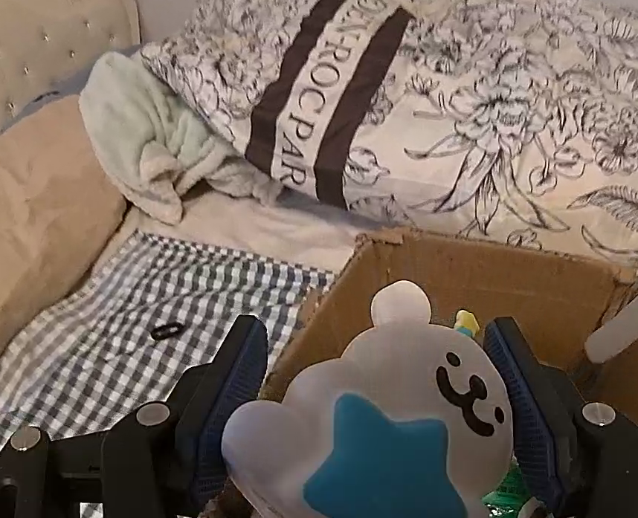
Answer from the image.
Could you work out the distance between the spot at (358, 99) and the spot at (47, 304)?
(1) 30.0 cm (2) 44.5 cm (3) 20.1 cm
2
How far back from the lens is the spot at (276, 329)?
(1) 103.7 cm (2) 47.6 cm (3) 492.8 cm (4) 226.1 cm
2
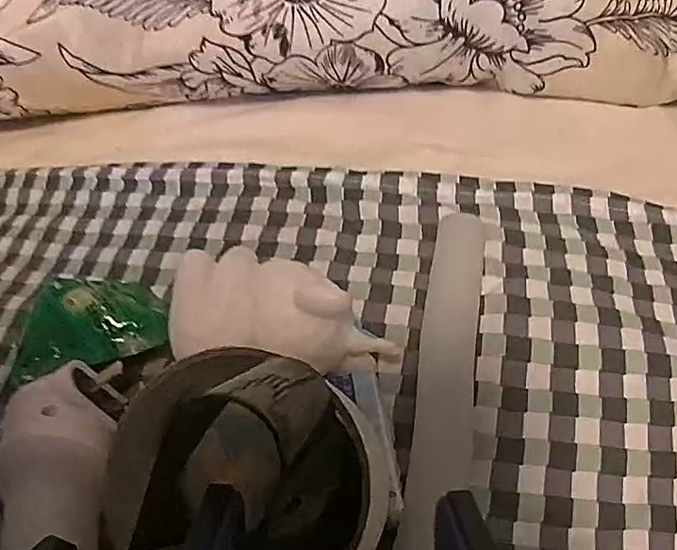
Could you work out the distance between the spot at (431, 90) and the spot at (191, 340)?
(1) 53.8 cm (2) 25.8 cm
2
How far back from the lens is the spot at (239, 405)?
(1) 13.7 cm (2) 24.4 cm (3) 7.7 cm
1
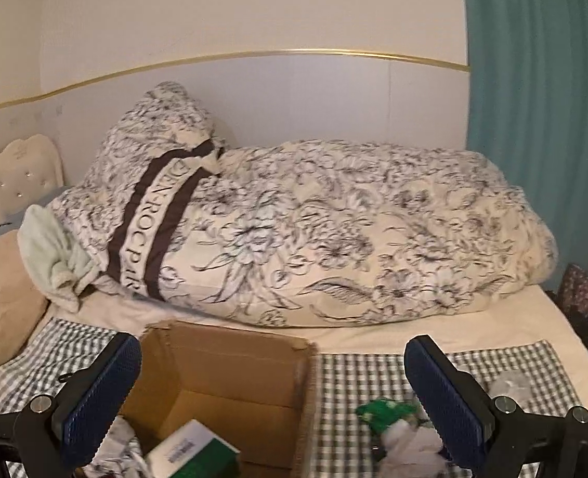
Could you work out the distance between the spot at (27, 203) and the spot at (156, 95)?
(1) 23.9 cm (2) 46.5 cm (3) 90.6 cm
3
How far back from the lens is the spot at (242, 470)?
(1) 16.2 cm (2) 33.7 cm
2
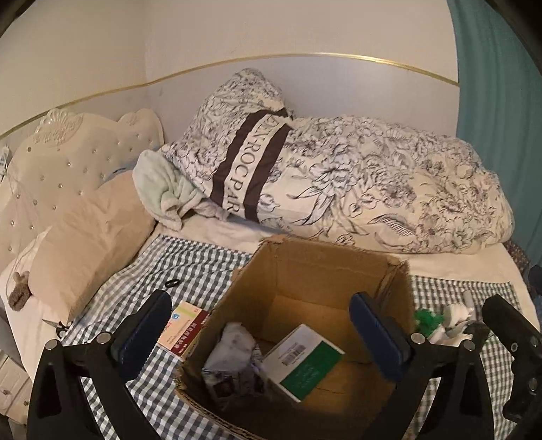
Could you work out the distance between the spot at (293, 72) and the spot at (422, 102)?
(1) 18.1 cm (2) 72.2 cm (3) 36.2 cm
2
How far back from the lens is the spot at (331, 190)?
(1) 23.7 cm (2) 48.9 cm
2
